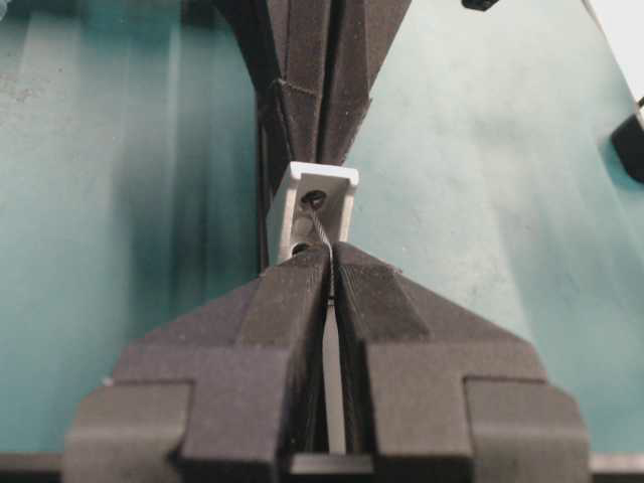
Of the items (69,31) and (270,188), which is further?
(69,31)

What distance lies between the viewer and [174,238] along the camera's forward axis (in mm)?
218

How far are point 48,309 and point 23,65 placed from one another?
152mm

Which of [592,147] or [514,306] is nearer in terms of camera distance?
[514,306]

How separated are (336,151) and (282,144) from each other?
0.015 meters

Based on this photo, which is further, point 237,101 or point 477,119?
point 477,119

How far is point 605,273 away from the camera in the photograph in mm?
273

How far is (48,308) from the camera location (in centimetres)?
12.1

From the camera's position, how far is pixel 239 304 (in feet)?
0.288

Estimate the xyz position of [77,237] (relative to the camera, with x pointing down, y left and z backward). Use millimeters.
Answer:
(-4, 74, -207)

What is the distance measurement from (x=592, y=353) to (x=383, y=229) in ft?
0.518

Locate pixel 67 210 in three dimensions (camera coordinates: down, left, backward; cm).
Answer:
(-1.3, 7.9, -21.1)

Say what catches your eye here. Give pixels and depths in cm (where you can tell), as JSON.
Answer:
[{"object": "thin wire", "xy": [320, 229]}, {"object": "small silver metal fitting", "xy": [319, 204], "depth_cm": 17.7}]

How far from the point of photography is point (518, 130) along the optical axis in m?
0.305

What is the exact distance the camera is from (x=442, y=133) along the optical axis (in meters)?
0.288

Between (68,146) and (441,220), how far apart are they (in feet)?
0.470

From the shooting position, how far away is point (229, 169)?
9.47 inches

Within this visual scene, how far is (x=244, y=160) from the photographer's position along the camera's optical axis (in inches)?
9.63
